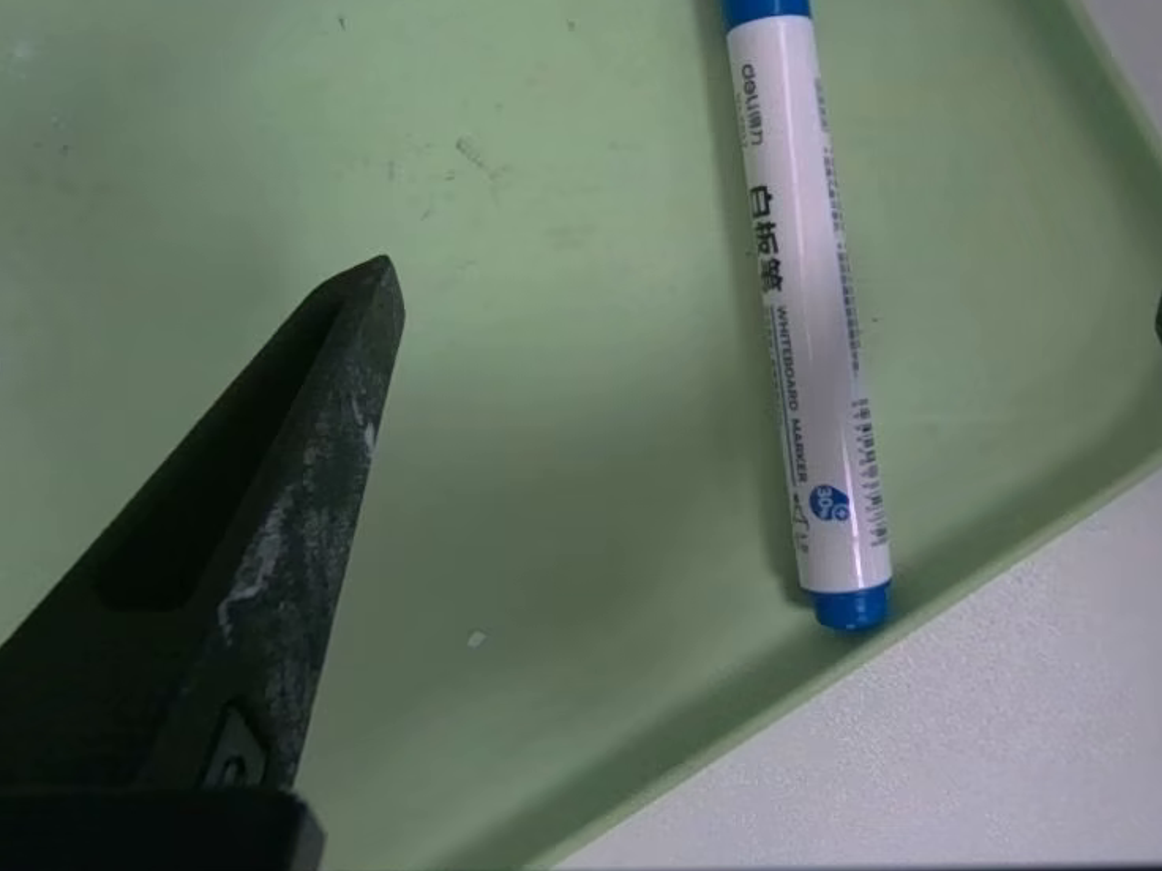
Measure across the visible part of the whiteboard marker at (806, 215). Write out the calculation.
Real size ≈ 1.5 cm
Edges: (751, 223), (841, 211)
Size in pixels = sqrt((841 - 751)^2 + (223 - 211)^2) = 91 px
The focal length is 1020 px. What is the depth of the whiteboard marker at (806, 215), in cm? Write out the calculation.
Distance from the camera = focal length * real size / size in pixels = 1020 * 1.5 / 91 = 16.8 cm
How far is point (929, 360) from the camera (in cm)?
19.0
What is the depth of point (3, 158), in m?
0.18
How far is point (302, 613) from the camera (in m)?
0.09
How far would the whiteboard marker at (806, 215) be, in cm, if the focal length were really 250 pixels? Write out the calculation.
Distance from the camera = focal length * real size / size in pixels = 250 * 1.5 / 91 = 4.1 cm
